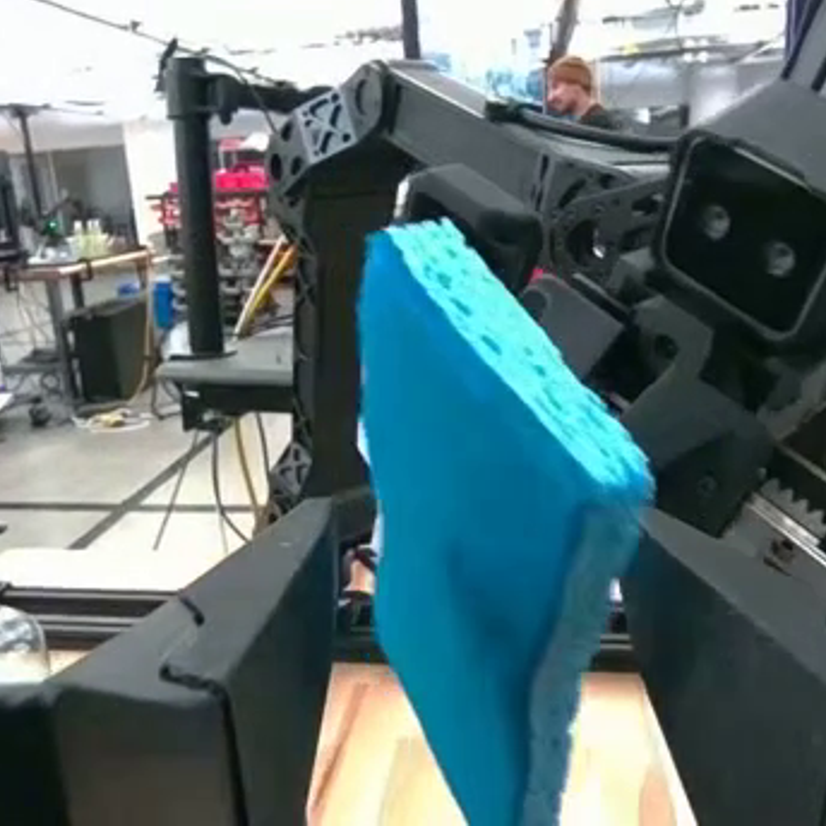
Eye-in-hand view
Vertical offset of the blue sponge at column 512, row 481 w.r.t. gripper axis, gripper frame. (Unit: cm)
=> 1.2 cm up
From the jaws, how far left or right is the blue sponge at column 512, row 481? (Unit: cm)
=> 0.2 cm right
